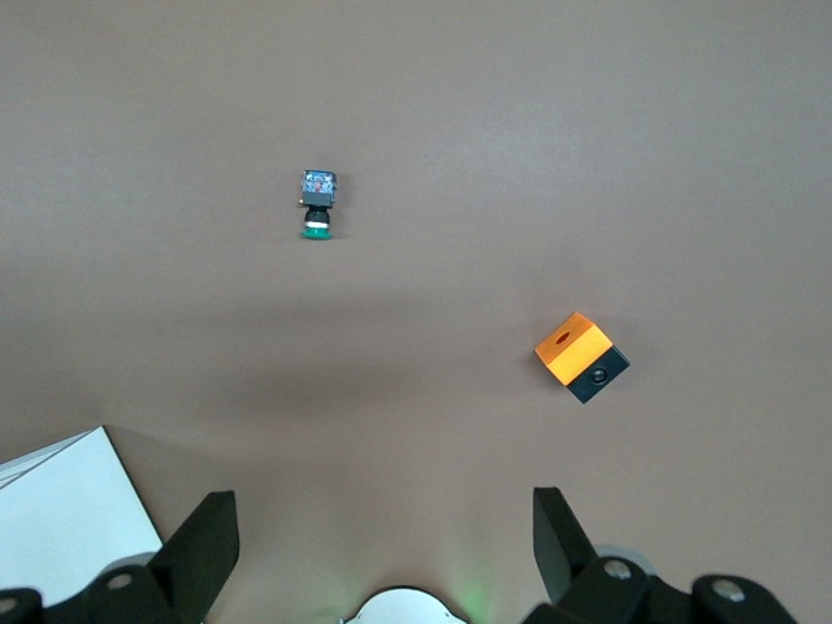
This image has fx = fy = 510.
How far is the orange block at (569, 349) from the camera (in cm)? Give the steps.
Real span ≈ 7.1 cm
Endpoints: (549, 368), (597, 326)
Span in the image = √((597 − 549)² + (368 − 326)²) = 64 px
Distance = focal length × real span / span in the image = 510 × 7.1 / 64 = 56.6 cm
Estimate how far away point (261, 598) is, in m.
0.733
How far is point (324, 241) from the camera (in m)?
0.623
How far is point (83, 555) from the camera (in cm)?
57.9
